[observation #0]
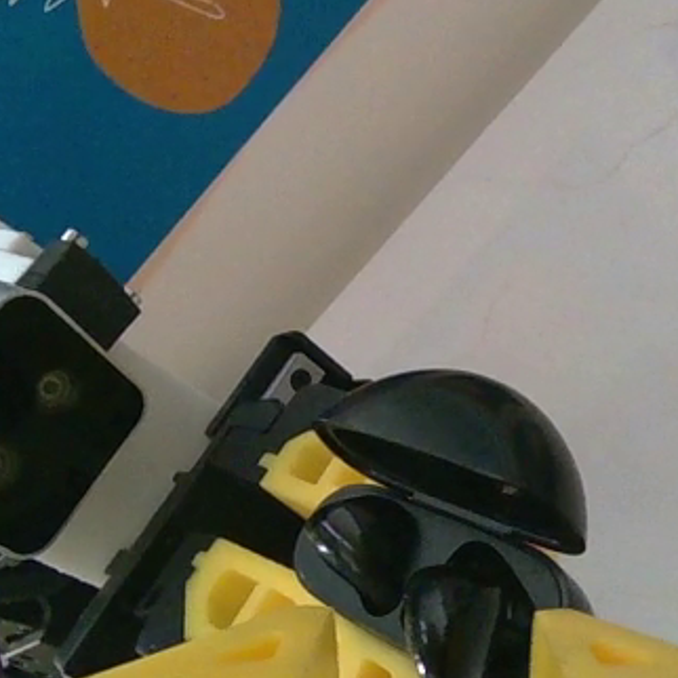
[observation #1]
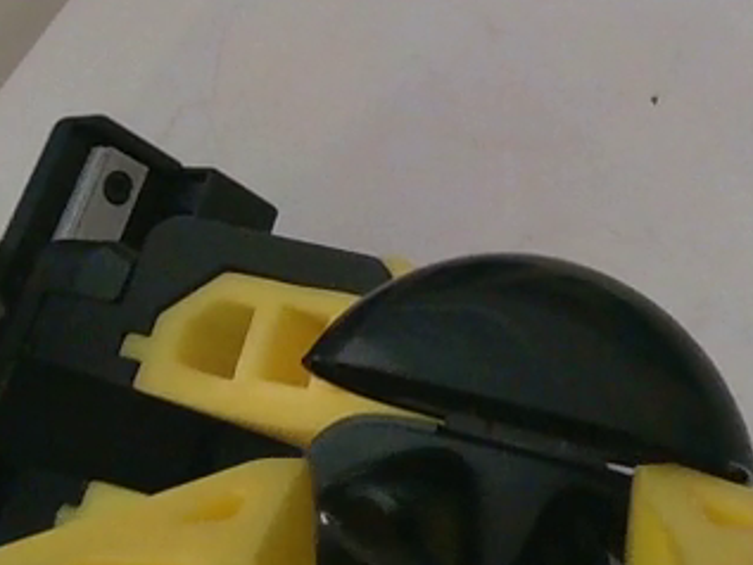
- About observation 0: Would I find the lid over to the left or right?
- right
